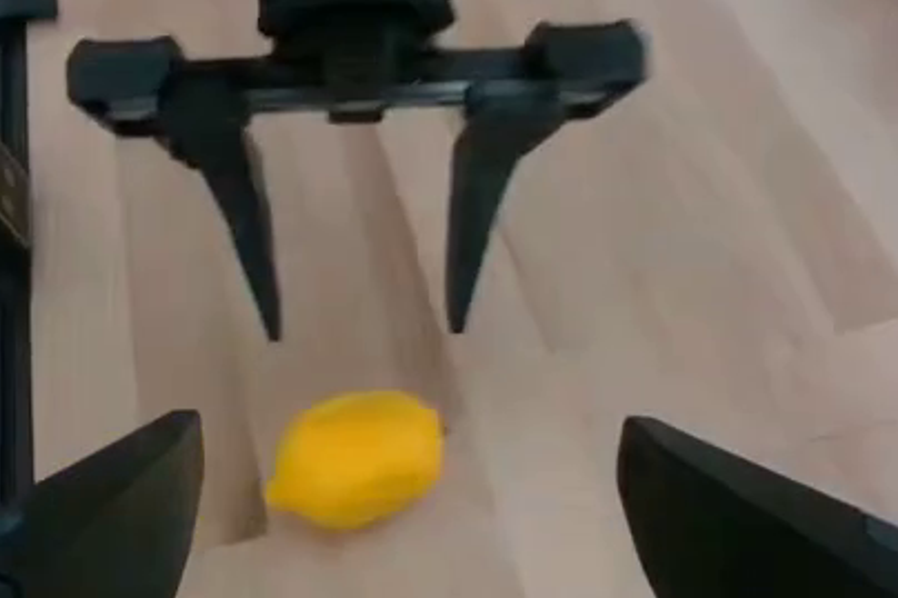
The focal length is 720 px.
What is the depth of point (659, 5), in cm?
44.3
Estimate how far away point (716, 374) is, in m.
0.332
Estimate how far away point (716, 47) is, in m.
0.429
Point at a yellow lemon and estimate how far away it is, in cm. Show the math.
Location: (358, 452)
Opposite edges: (278, 460), (441, 460)
Span in the image = 441 - 278 = 163 px
Actual span ~ 6.2 cm
Depth = focal length * actual span / span in the image = 720 * 6.2 / 163 = 27.4 cm
